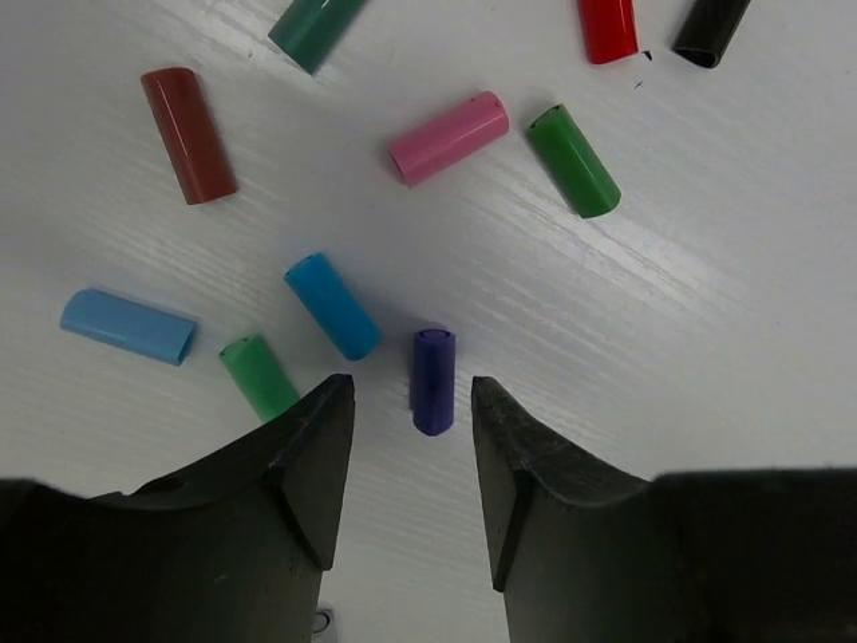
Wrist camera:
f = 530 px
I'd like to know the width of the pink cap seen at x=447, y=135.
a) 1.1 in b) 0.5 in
b
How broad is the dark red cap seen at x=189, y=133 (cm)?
1.3 cm
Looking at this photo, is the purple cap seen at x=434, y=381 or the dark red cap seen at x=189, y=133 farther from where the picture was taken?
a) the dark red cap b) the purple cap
b
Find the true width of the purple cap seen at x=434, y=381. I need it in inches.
0.5 in
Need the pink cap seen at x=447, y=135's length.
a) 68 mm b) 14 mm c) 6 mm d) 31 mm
d
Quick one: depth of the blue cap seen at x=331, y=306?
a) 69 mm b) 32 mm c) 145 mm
c
